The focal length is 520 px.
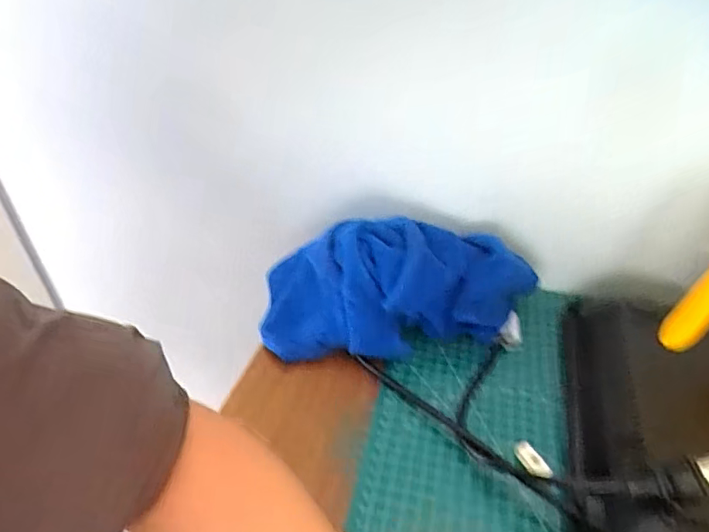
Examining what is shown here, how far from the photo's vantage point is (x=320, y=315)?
17.35 inches

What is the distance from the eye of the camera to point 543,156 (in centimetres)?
44.0

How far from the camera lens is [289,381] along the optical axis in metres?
0.422

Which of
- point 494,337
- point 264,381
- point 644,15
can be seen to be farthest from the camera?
point 494,337

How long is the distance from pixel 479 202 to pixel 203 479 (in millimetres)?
361

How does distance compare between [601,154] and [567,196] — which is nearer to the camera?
[601,154]

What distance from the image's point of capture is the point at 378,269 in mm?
426

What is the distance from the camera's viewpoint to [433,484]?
0.357 meters

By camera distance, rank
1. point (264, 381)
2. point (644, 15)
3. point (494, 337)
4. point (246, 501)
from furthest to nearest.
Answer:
point (494, 337)
point (264, 381)
point (644, 15)
point (246, 501)

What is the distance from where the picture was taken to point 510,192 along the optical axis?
490mm

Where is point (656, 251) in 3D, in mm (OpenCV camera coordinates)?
(284, -13, 492)

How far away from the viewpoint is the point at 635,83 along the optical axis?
1.227 feet

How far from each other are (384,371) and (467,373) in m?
0.071

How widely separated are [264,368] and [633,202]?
352mm

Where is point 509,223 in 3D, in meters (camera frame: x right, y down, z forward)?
(0.156, -0.042, 0.523)

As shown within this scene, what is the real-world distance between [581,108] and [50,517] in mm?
410

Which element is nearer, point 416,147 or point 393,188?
point 416,147

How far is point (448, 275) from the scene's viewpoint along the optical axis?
44.4 centimetres

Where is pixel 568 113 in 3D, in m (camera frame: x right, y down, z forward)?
(0.161, -0.115, 0.392)

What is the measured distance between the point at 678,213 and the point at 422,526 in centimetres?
34.9

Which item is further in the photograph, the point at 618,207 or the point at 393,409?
the point at 618,207

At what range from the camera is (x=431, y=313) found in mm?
444

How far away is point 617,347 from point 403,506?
0.697ft
